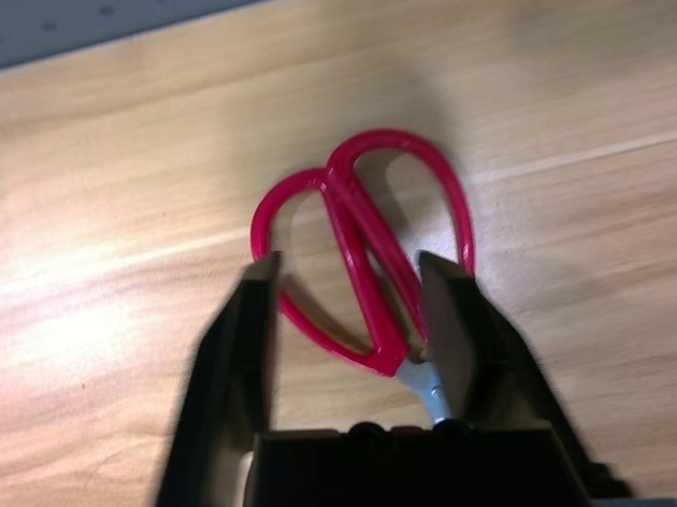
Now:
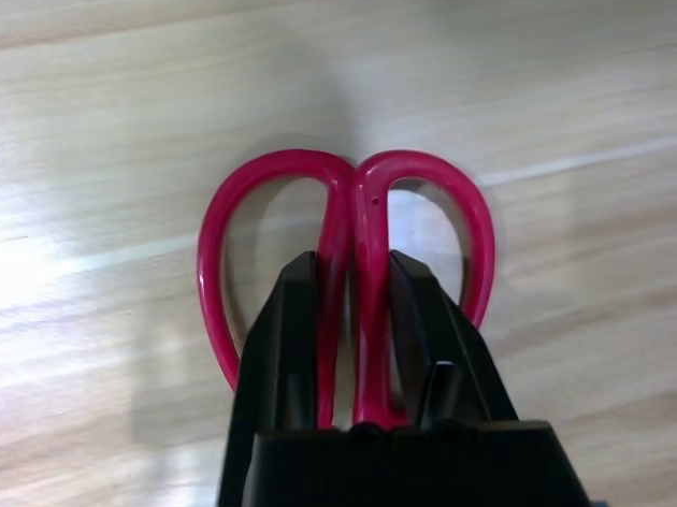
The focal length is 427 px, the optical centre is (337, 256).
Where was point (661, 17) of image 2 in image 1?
out of view
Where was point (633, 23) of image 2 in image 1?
out of view
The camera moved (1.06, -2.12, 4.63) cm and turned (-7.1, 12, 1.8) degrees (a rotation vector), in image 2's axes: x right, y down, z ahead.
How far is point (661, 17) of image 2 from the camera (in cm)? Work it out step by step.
In image 1: out of view, so can't triangulate
Estimated depth ≈ 14.2 cm
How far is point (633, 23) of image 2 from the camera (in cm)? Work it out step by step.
In image 1: out of view, so can't triangulate
Estimated depth ≈ 14.1 cm
